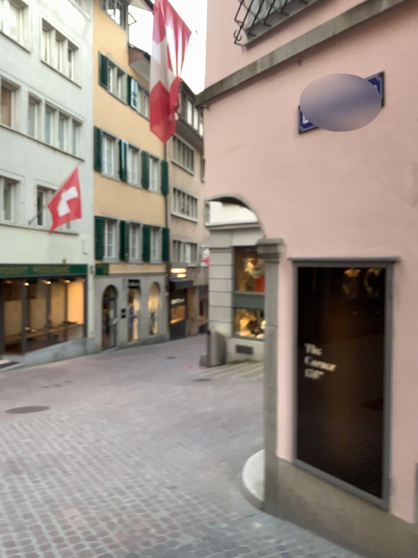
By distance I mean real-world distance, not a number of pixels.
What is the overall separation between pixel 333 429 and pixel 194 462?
6.80 ft

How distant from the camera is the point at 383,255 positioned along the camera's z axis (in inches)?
116

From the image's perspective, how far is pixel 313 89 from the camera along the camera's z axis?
3.43m

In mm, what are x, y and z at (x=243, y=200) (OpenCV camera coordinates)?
(299, -676, 4137)

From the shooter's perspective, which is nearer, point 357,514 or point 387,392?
point 387,392

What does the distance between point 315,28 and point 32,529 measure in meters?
4.20

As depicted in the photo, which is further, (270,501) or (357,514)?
(270,501)

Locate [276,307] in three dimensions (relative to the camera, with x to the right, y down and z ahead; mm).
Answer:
(533, 240, 3760)

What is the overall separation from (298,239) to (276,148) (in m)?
0.77

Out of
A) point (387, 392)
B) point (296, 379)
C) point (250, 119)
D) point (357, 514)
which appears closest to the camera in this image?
point (387, 392)

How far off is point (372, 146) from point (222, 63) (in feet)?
6.71

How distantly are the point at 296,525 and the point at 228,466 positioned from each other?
131 centimetres

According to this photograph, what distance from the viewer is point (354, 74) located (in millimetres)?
3111

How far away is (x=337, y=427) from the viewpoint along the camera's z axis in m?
3.28

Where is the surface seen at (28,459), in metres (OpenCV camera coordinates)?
(-1.88, 1.89, 4.87)

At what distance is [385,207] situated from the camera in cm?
292

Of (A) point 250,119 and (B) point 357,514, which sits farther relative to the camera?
(A) point 250,119

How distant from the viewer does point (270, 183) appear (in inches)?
151

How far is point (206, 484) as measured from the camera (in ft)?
14.4

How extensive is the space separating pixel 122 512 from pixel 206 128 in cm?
357

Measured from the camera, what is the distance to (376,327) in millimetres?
2982

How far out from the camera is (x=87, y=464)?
4781 mm

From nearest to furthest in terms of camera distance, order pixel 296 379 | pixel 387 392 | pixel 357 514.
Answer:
pixel 387 392
pixel 357 514
pixel 296 379
